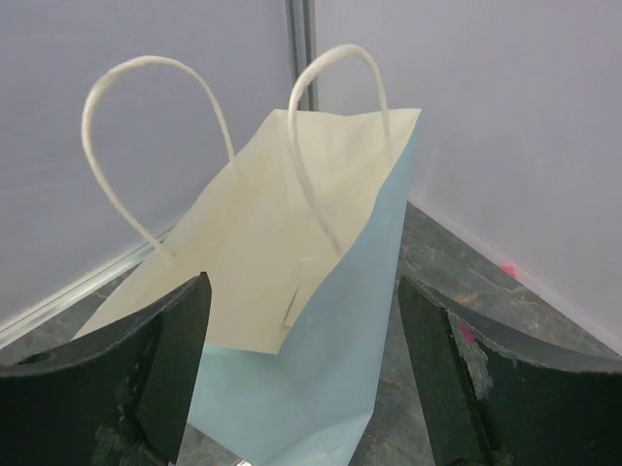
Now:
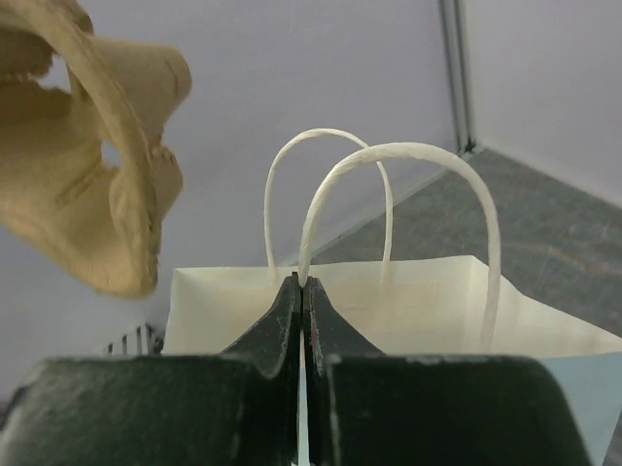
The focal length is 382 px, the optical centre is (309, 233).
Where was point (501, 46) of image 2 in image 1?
[351, 38]
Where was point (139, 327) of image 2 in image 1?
out of view
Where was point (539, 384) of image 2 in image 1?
on the gripper
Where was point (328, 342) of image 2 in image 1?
on the gripper
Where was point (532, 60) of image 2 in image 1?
[380, 63]
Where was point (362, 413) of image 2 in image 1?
on the gripper
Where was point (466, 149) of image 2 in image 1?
hidden
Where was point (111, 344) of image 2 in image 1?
out of view
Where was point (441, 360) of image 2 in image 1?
on the gripper
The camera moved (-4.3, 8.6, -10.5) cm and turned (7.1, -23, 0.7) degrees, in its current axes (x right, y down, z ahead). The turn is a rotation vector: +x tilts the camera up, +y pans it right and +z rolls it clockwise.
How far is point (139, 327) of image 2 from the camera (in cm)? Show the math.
Same point in image 1: out of view, so can't triangulate
Depth: about 71.4 cm
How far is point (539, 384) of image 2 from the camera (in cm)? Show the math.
Same point in image 1: it moves with the camera, so can't triangulate
Depth: about 3.3 cm
